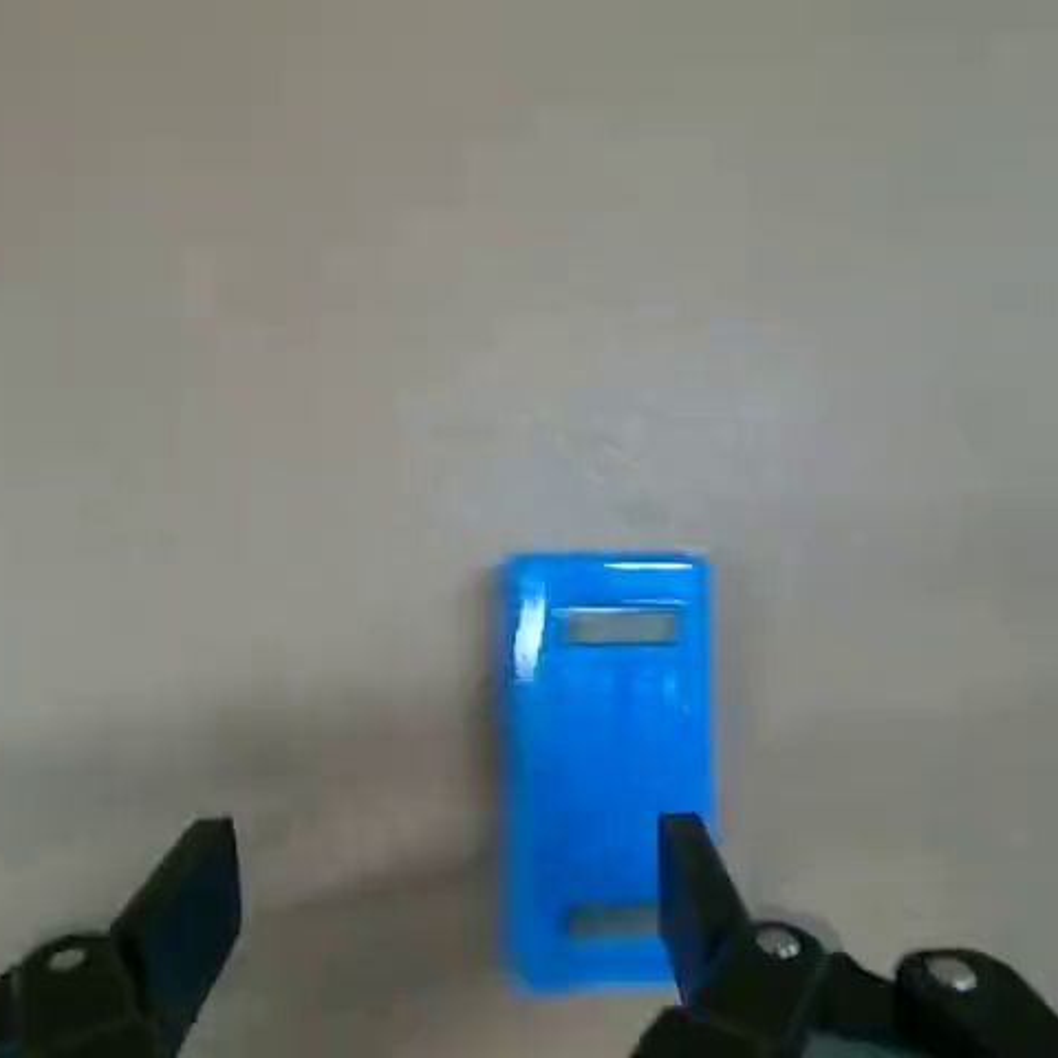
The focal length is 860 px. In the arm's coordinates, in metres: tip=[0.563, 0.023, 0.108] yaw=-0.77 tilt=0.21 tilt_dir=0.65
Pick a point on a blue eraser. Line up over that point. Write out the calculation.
Blue eraser: pixel (602, 644)
Where the gripper would land: (463, 746)
Error right in the picture ≈ 0.038 m
Error up in the picture ≈ 0.031 m
Picture right, in the arm's axes = (cos(yaw), sin(yaw)) = (cos(-0.77), sin(-0.77)) = (0.718, -0.696)
Picture up, in the arm's axes = (-sin(yaw), cos(yaw)) = (0.696, 0.718)
Move = error right × picture right + error up × picture up = 0.038 × (0.718, -0.696) + 0.031 × (0.696, 0.718) = (0.049, -0.004) m
Target = tip + move = (0.563, 0.023) + (0.049, -0.004) = (0.612, 0.019) m
Distance to move = √(0.049² + (-0.004)²) = 0.049 m
Lined up already (within 0.02 m)? 0.049 ≥ 0.02, so no
